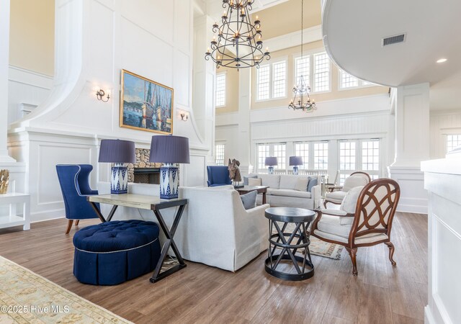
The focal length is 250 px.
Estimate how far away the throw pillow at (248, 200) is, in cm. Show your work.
Edges: (240, 198), (257, 192)
Real span ≈ 21.3 cm
Span in pixels = √((257 - 240)² + (198 - 192)²) = 18 px
Distance = focal length · real span / span in pixels = 250 · 21.3 / 18 = 295.8 cm
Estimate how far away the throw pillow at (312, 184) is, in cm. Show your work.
Edges: (313, 177), (310, 192)
Real span ≈ 38.8 cm
Span in pixels = √((313 - 310)² + (192 - 177)²) = 15 px
Distance = focal length · real span / span in pixels = 250 · 38.8 / 15 = 646.7 cm
